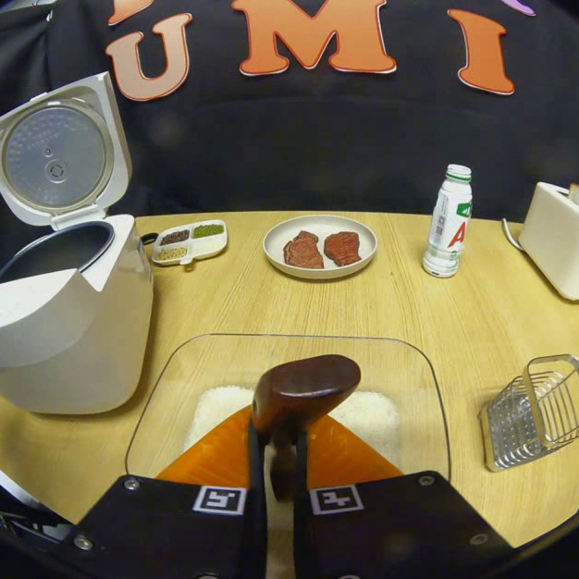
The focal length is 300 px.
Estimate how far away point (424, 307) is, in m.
0.395
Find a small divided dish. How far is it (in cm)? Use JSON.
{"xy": [188, 242], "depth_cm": 64.8}
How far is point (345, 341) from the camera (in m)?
0.366
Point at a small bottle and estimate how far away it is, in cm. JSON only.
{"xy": [455, 199], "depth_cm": 36.4}
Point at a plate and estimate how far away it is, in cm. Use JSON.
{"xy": [324, 224], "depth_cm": 61.6}
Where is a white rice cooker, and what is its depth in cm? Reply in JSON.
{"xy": [44, 333], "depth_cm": 17.6}
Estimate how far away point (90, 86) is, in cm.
23.9
